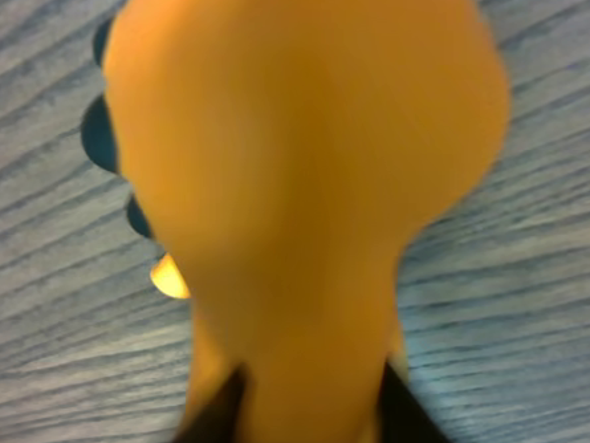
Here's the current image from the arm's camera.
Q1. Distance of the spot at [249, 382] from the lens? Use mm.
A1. 78 mm

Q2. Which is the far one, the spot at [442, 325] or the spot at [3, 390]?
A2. the spot at [3, 390]

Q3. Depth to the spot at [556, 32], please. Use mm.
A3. 101 mm

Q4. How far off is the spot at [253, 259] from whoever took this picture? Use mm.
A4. 88 mm

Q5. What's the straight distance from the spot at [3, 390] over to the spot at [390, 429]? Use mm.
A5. 165 mm

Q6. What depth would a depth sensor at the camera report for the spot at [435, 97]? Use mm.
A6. 88 mm

